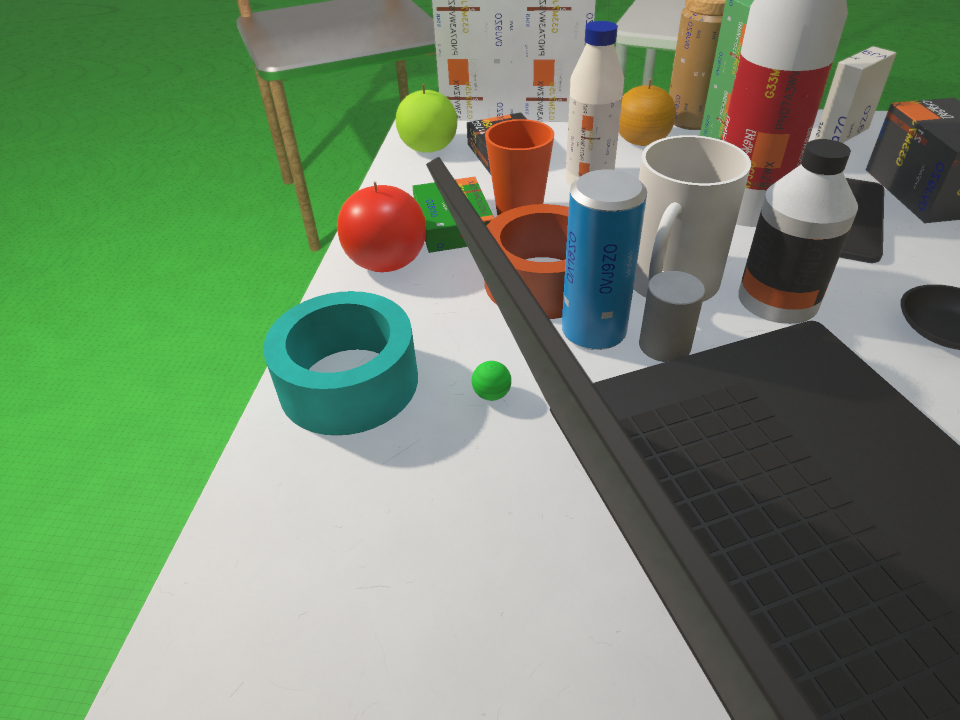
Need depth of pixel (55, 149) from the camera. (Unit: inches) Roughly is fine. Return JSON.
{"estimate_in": 88}
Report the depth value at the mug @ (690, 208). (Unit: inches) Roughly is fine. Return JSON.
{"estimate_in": 21}
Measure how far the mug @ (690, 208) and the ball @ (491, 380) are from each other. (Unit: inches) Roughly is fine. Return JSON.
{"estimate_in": 8}
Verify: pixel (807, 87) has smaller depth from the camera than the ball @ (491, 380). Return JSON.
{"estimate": false}
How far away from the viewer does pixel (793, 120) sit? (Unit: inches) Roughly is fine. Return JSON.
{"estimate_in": 23}
